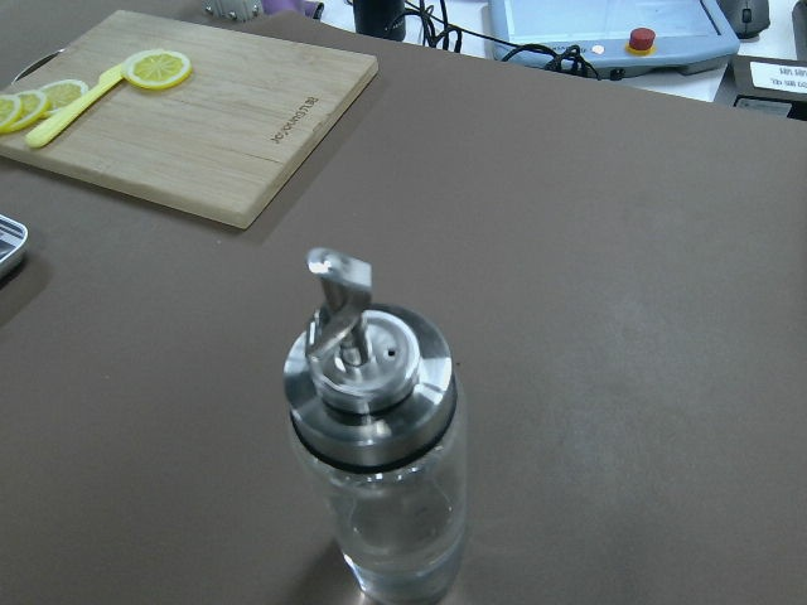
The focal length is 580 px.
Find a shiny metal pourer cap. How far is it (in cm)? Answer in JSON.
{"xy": [371, 393], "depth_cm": 16.2}
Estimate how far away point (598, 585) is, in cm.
28.2
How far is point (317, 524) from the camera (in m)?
0.31
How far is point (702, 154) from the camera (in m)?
0.48
